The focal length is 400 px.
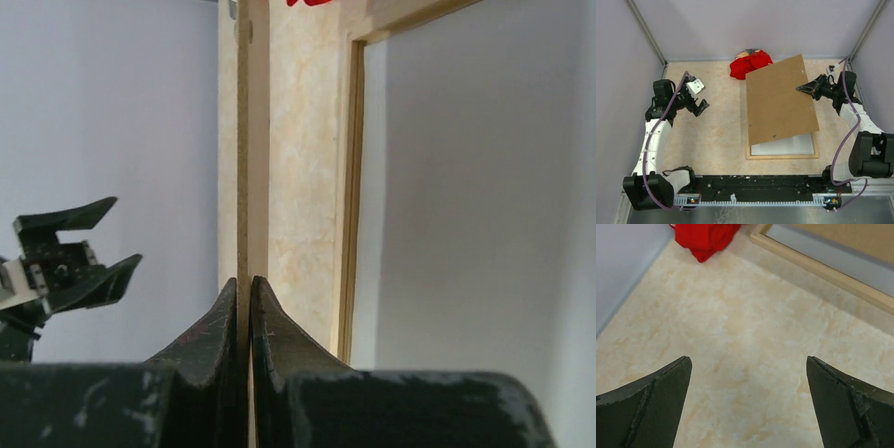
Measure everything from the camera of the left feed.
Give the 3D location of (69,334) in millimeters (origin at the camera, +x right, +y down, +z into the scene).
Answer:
(-500, 242, 831)

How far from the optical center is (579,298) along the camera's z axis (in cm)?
25.0

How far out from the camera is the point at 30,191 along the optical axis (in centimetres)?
75.5

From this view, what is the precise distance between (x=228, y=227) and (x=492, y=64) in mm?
626

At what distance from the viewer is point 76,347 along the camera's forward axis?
0.842 meters

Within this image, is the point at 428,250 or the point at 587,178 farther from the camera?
the point at 428,250

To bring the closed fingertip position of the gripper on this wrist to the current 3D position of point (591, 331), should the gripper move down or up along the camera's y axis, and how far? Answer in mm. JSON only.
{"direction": "down", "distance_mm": 40}

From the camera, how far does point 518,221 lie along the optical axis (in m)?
0.281

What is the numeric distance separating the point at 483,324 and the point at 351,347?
0.180 meters

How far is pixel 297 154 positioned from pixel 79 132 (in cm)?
50.7

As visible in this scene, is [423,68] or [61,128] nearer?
[423,68]

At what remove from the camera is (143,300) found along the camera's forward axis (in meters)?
0.897

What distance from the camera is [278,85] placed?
0.588 m

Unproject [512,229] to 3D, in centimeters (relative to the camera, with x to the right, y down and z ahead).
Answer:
(14.4, 0.4, 28.4)

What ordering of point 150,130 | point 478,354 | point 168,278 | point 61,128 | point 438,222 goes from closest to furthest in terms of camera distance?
point 478,354 < point 438,222 < point 61,128 < point 150,130 < point 168,278

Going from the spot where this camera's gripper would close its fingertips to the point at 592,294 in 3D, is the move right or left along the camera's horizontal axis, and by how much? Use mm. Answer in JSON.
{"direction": "right", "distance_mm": 185}

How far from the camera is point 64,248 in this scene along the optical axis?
50.8 cm

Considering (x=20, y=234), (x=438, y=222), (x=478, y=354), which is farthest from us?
(x=20, y=234)

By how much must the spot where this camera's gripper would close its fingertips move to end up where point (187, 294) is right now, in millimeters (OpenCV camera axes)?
(-249, 147, 796)

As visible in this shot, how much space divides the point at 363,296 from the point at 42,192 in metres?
0.686

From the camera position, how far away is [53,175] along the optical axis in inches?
30.35

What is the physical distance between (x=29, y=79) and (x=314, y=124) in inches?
23.60

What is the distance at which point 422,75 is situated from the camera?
347mm

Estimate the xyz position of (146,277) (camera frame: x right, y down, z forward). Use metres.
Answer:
(-0.346, 0.120, 0.891)

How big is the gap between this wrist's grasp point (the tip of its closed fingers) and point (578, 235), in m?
0.207

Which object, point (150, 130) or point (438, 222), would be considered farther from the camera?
point (150, 130)

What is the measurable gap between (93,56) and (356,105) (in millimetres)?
629
